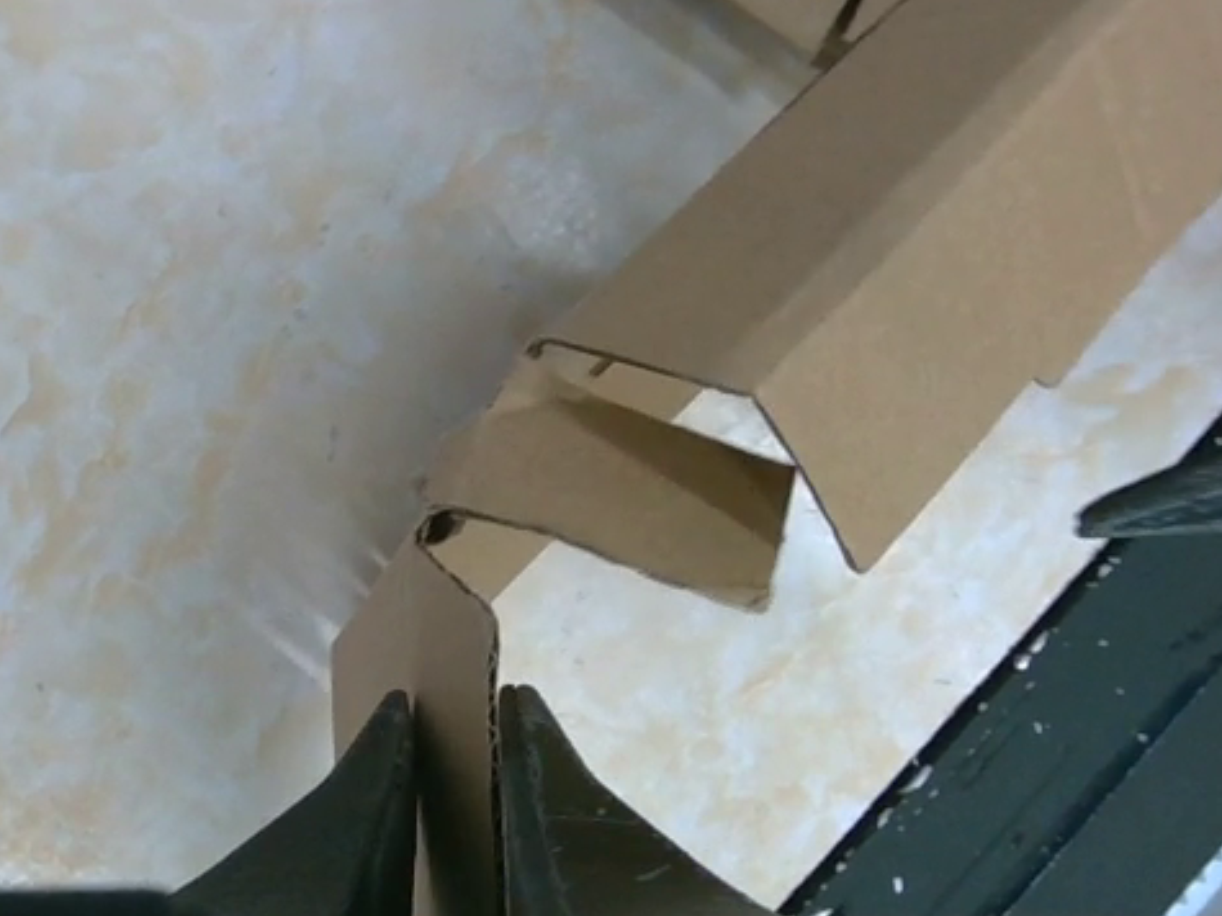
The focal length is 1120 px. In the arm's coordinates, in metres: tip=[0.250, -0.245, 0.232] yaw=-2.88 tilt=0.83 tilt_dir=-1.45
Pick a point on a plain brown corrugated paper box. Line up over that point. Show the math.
Plain brown corrugated paper box: at (896, 266)
Spot straight below the gripper: (364, 593)
Error right in the image ≈ 0.046 m
Error up in the image ≈ 0.055 m
Image right, in the arm's axes = (cos(yaw), sin(yaw)) = (cos(-2.88), sin(-2.88)) = (-0.966, -0.259)
Image up, in the arm's axes = (-sin(yaw), cos(yaw)) = (0.259, -0.966)
Move = error right × image right + error up × image up = 0.046 × (-0.966, -0.259) + 0.055 × (0.259, -0.966) = (-0.030, -0.065) m
Goal = tip + move = (0.250, -0.245) + (-0.030, -0.065) = (0.220, -0.310) m
Length of the move = √((-0.030)² + (-0.065)²) = 0.072 m
Already lined up (within 0.02 m)? 0.072 ≥ 0.02, so no
